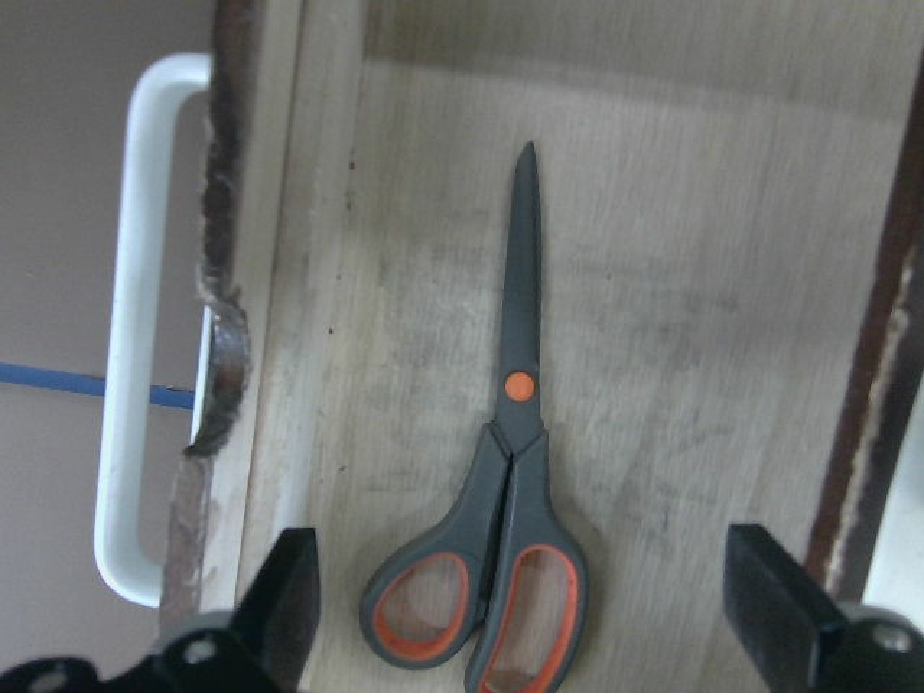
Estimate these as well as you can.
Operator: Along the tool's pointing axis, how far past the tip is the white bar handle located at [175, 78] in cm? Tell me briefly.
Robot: Still 3.7 cm.
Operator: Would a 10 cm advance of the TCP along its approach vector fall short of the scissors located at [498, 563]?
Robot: no
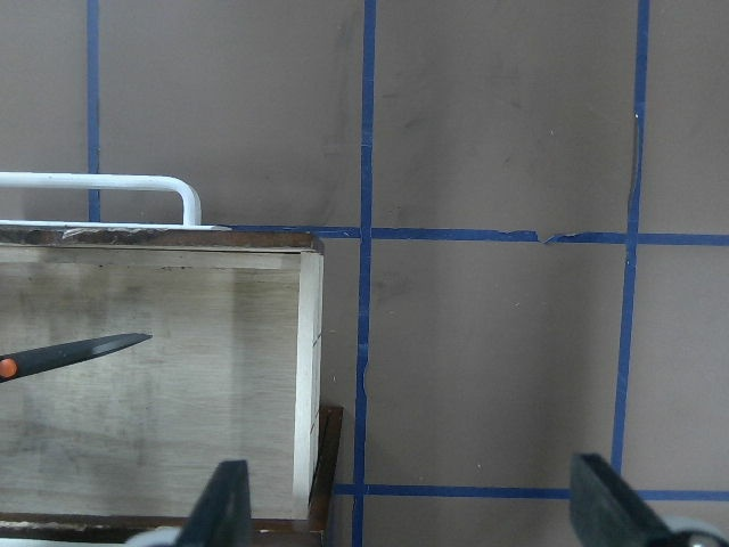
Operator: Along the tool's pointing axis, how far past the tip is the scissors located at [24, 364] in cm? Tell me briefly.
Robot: Still 13.2 cm.
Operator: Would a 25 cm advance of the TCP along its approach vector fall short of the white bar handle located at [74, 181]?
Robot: no
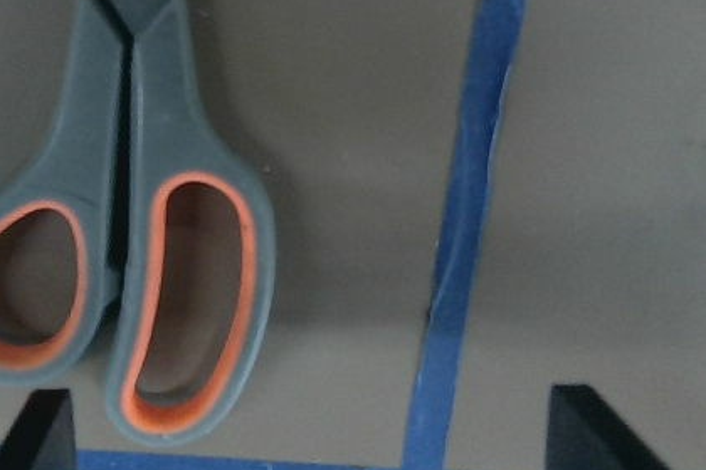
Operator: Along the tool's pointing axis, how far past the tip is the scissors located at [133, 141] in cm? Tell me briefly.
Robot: Still 1.5 cm.
